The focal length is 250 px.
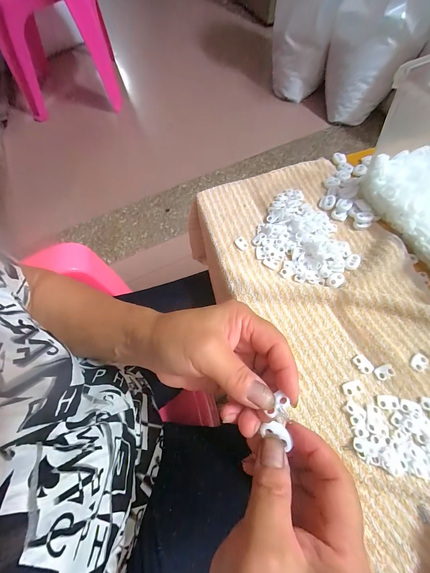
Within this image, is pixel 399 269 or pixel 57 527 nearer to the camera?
pixel 57 527

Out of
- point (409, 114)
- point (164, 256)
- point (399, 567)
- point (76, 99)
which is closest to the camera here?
point (399, 567)

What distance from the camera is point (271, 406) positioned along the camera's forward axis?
6.39 inches

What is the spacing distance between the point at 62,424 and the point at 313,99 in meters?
1.868

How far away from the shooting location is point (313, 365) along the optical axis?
25.7 cm

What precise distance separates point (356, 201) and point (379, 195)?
27 millimetres

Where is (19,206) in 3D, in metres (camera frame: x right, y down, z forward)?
(-1.456, -0.596, 1.839)

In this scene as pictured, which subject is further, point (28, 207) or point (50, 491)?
point (28, 207)

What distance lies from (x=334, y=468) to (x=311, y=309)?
16.5 centimetres

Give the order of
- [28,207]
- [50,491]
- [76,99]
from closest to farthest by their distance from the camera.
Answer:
[50,491], [76,99], [28,207]

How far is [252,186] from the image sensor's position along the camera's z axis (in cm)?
36.5

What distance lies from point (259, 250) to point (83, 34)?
1.441m

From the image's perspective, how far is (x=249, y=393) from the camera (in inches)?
6.38

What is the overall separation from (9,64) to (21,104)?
175 mm

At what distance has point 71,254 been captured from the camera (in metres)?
0.349

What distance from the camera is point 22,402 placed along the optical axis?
0.486 feet

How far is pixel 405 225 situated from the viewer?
292 millimetres

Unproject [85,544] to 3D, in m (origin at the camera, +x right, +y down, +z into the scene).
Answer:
(-0.078, 0.155, 0.148)

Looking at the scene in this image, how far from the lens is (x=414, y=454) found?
21.5 centimetres

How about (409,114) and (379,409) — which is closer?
(379,409)

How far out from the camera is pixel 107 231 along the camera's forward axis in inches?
39.44

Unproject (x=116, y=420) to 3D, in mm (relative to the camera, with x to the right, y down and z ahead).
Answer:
(-85, 116, 213)

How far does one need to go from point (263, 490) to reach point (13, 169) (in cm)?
226.8
